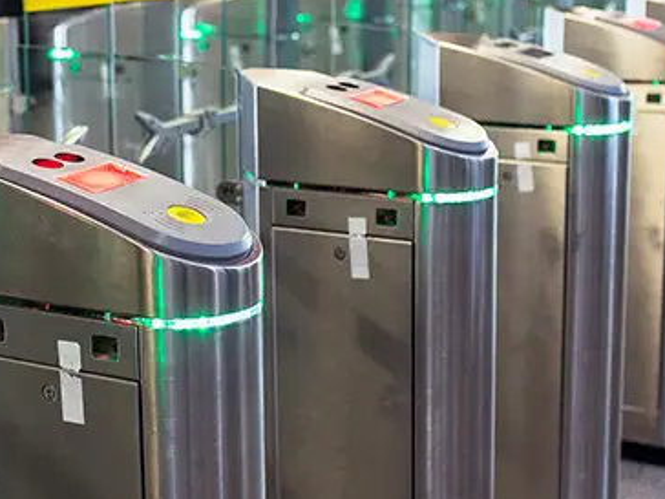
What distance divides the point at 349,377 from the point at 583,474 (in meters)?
0.85

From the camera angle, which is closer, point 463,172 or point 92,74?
point 463,172

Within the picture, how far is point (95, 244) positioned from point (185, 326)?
148 millimetres

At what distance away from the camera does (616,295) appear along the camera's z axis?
10.3 ft

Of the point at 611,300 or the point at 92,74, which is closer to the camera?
the point at 611,300

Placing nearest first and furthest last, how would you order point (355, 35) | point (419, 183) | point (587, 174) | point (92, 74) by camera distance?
point (419, 183)
point (587, 174)
point (92, 74)
point (355, 35)

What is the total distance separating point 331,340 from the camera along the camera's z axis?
2.51 meters

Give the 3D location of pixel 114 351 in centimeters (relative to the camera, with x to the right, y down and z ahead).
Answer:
(-27, 13, 181)

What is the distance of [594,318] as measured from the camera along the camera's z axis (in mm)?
3101

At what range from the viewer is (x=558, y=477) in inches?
125

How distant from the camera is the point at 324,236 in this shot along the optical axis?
2472 mm

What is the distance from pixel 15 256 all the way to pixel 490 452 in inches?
41.3

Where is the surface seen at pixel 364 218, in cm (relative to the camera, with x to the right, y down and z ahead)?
(5, -5, 243)

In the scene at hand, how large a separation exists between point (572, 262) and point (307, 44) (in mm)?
2710

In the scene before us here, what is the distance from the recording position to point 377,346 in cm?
248

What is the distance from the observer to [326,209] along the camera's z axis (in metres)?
2.46

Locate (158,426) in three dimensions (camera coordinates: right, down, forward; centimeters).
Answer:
(-22, 22, 181)

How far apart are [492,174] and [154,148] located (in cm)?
96

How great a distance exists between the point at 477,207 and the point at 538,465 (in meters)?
0.95

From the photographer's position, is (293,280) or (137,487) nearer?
(137,487)

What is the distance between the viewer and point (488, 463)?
2.56m

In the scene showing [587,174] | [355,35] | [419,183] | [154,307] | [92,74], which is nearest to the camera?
[154,307]

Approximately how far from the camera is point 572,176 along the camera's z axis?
3049mm
